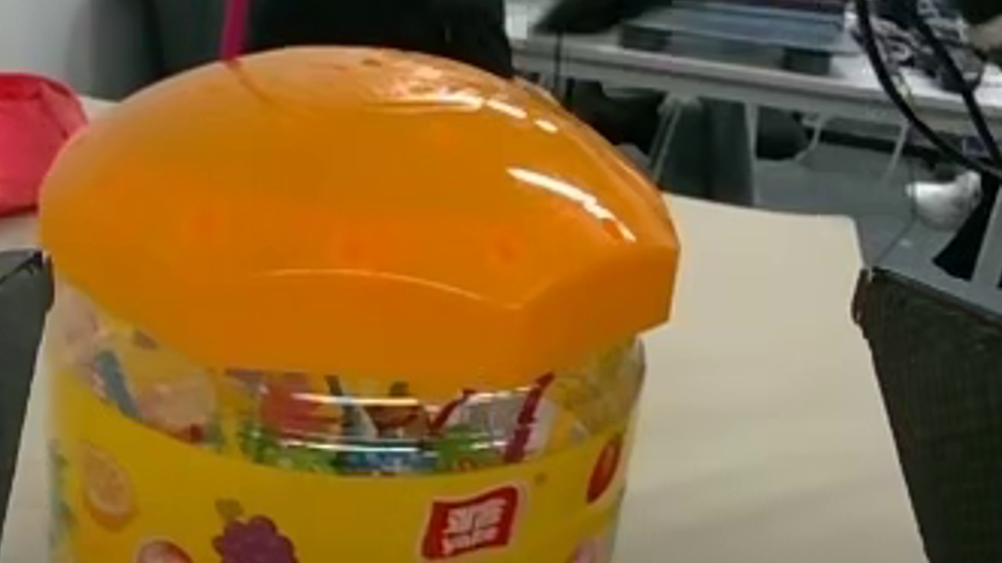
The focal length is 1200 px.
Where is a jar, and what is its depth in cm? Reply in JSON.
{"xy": [337, 522], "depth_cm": 21.7}
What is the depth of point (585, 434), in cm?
23.5
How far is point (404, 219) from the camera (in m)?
0.21
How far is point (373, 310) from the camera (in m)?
0.21
